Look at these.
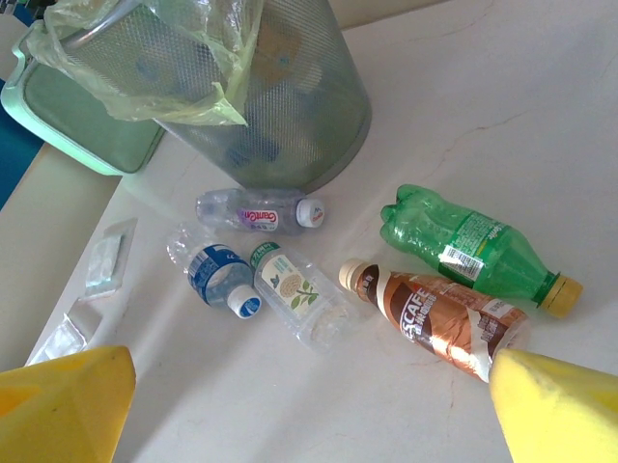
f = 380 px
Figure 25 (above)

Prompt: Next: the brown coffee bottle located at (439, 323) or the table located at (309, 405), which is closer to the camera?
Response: brown coffee bottle

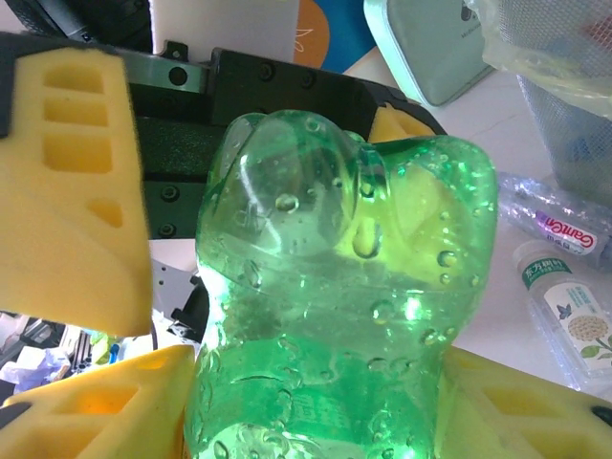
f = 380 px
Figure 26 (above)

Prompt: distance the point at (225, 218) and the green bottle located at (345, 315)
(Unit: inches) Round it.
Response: 1

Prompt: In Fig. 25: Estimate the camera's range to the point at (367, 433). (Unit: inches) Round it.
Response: 13

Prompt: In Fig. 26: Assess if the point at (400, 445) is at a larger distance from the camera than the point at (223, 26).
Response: no

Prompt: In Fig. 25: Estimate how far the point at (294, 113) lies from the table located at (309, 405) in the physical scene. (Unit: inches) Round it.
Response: 11

